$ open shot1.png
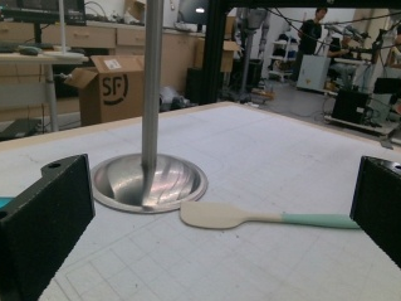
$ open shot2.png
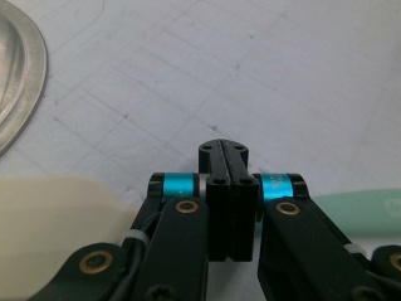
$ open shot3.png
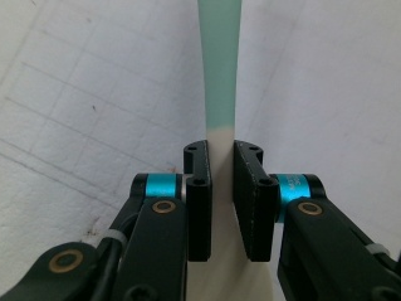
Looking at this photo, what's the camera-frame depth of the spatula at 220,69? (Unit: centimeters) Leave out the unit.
10.0
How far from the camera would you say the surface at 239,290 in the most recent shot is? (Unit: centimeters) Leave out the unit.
10.0
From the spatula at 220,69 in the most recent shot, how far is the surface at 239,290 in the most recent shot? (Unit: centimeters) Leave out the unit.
8.1
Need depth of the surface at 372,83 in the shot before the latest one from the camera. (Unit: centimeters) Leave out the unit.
14.9
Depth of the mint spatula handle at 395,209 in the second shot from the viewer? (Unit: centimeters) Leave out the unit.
9.4
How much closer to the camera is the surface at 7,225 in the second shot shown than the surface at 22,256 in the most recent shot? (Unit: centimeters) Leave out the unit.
3.1
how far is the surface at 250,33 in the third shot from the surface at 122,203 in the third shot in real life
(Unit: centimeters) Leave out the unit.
10.8
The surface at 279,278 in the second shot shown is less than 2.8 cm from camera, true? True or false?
False.
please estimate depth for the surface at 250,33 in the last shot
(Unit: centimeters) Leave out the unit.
14.3
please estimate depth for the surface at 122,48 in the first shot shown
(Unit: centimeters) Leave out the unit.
282.7
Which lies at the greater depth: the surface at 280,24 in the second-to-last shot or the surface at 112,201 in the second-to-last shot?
surface at 280,24 in the second-to-last shot
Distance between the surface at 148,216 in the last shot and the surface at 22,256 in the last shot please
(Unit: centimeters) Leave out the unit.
10.1
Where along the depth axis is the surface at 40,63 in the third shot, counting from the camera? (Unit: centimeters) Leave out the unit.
13.8
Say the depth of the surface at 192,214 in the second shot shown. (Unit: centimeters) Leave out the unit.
6.5
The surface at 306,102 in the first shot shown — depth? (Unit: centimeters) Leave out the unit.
412.5
